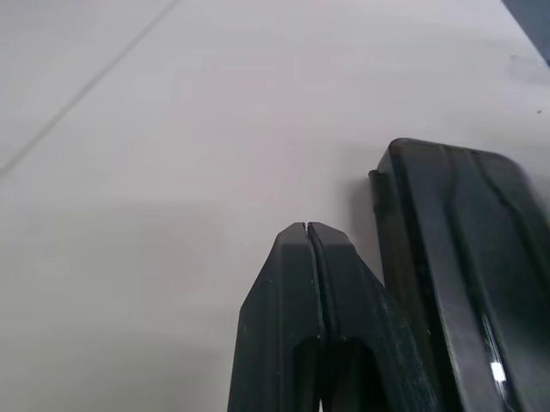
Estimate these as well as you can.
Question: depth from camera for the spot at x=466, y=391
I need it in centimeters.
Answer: 11.2 cm

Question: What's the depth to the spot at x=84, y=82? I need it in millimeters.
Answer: 222 mm

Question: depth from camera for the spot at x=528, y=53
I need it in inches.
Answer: 14.8 in

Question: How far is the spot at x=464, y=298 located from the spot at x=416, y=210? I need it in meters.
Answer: 0.045 m

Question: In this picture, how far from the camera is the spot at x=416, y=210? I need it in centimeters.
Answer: 16.2 cm

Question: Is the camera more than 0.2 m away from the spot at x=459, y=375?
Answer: No

